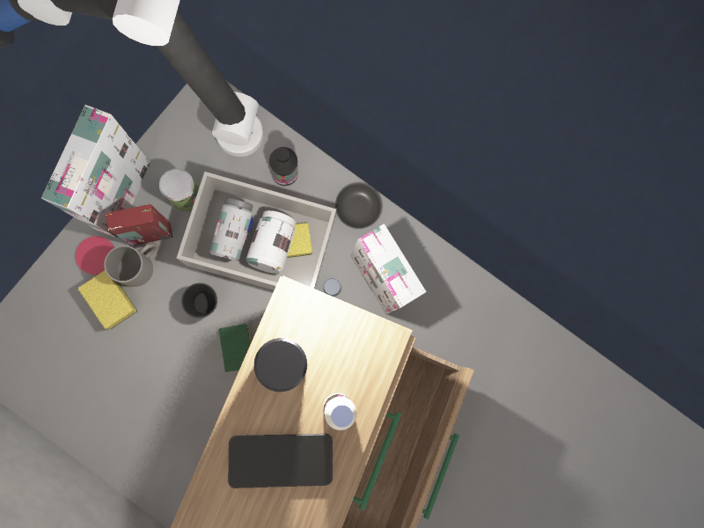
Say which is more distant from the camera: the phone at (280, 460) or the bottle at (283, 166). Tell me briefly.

The more distant is the bottle.

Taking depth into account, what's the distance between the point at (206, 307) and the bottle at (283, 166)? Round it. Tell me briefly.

My estimate is 0.4 m.

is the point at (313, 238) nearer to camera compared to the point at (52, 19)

No

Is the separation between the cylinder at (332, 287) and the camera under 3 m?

Yes

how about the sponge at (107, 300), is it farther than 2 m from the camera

No

